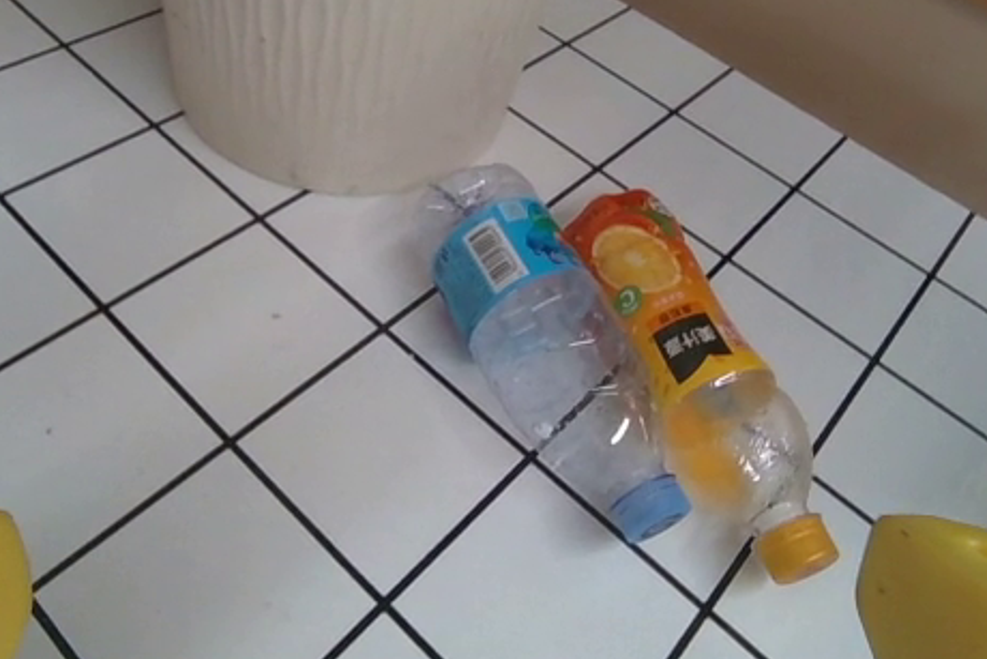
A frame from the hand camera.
> Were the wrist camera rolled upside down about its lens axis, would the orange bottle @ <694, 372> show up to the right or left of the blue-label bottle @ <543, 338>?
left
> Name the side of the orange bottle @ <694, 372> where the blue-label bottle @ <543, 338> isn't, left or right.
right
